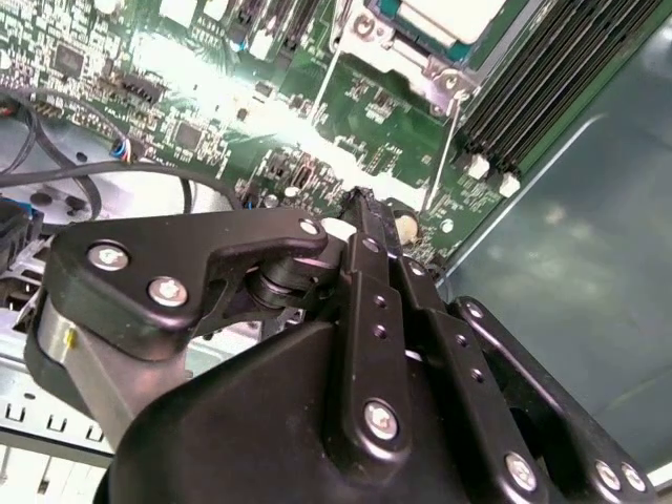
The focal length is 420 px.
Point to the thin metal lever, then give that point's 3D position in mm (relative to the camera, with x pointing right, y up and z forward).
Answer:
(439, 170), at (55, 41, 220)

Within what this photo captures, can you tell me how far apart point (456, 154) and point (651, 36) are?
9.8 cm

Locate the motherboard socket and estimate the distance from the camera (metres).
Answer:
(394, 58), 0.183 metres

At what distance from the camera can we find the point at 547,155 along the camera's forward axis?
215mm

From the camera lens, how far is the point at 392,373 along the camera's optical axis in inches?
3.02

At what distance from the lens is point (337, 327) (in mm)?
92

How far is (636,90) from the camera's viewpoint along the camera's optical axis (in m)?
0.18

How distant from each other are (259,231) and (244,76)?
4.71 inches

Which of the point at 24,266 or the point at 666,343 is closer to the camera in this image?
the point at 24,266

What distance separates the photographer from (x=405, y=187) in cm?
22.8

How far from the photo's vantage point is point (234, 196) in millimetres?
210

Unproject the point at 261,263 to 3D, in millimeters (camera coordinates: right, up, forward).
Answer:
(-19, -4, 111)

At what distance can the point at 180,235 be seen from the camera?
8.8 cm

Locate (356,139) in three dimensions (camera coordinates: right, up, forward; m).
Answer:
(0.011, 0.056, 0.212)

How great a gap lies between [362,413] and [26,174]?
21.1 centimetres

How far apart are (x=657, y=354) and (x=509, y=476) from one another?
28.0 centimetres

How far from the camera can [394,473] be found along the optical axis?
63 millimetres

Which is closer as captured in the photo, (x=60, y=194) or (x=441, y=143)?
(x=441, y=143)

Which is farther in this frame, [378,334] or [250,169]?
[250,169]
